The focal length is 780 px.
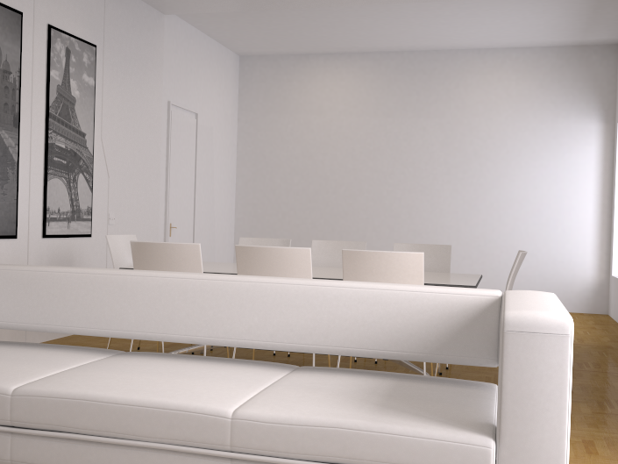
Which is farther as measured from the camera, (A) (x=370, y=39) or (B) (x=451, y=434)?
(A) (x=370, y=39)

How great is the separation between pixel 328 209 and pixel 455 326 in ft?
27.7

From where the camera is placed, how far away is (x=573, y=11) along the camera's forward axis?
28.6 feet

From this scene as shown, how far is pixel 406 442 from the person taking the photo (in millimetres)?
2143

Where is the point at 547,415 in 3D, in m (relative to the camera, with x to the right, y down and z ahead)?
(0.63, 0.48, 2.06)

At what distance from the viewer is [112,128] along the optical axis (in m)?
7.52

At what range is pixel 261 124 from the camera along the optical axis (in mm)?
11380

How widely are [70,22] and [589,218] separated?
6.95 meters

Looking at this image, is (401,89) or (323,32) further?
(401,89)

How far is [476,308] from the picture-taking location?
273 cm

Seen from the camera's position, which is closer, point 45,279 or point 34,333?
point 45,279

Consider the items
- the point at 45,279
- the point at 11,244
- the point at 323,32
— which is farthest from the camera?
the point at 323,32

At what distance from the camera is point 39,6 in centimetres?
627

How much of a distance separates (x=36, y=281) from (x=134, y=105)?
5.05 metres

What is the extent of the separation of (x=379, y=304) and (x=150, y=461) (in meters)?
0.97

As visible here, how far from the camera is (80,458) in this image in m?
2.40

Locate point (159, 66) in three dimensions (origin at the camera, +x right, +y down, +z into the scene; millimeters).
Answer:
(-1643, -1815, 8473)

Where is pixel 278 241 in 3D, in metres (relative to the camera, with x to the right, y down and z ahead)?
(-0.27, 0.08, 6.77)

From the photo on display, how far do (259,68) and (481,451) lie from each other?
32.2ft

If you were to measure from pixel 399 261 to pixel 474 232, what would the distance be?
6.44 meters

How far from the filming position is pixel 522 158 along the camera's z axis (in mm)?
10480

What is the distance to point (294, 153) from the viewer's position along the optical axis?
36.9 feet

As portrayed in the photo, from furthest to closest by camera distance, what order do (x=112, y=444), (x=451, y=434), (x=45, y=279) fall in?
(x=45, y=279) → (x=112, y=444) → (x=451, y=434)
